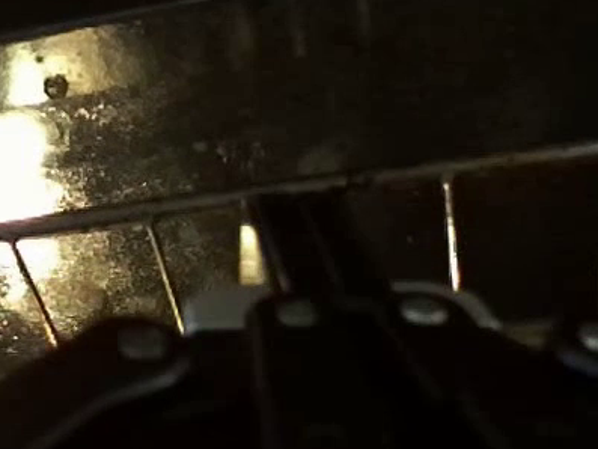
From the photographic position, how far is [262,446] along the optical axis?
0.101 meters

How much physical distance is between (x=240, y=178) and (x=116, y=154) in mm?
57

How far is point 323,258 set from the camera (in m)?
0.146

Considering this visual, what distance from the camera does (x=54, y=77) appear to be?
1.482 feet

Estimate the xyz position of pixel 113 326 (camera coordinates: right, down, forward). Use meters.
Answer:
(-0.020, 0.011, 0.121)

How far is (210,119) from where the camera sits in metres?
0.475

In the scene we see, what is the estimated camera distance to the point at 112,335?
120mm

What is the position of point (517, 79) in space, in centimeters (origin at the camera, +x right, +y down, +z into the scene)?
(8.7, -6.0, 46.9)

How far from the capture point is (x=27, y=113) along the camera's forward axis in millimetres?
465

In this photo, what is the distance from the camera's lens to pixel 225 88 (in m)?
0.462

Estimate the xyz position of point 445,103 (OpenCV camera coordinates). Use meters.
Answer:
(0.059, -0.051, 0.476)

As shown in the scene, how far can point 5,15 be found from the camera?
1.429 ft

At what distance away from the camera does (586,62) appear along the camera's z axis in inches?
18.31
